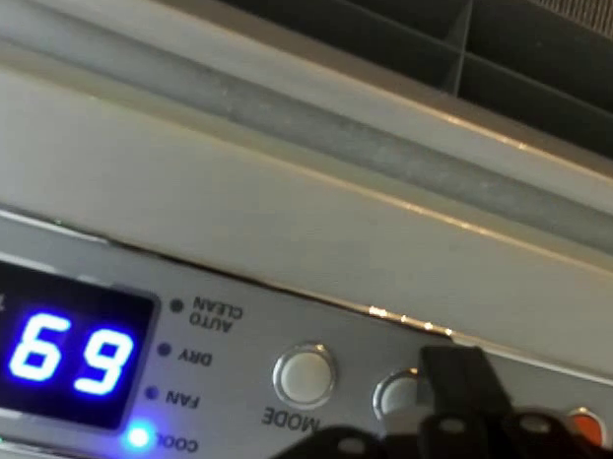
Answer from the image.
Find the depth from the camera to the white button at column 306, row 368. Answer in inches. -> Approximately 6.6 inches.
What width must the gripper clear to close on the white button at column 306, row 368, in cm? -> Approximately 1.4 centimeters.
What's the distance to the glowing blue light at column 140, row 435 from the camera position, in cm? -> Approximately 16.1 centimeters.
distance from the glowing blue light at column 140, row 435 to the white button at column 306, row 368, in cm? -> Approximately 4.0 centimeters.
